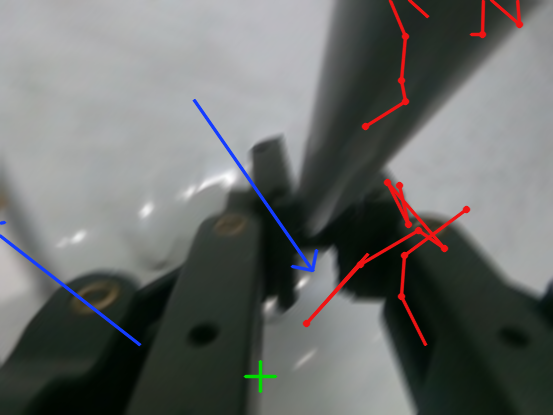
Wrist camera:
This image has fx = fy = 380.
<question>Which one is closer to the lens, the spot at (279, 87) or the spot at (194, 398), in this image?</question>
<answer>the spot at (194, 398)</answer>
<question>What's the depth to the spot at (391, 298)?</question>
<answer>8.2 cm</answer>
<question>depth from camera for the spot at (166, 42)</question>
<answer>11.7 cm</answer>
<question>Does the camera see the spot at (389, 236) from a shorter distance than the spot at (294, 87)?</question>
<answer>yes</answer>
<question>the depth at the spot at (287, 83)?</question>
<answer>13.6 cm</answer>
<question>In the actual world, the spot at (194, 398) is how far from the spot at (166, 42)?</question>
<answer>10.6 cm</answer>
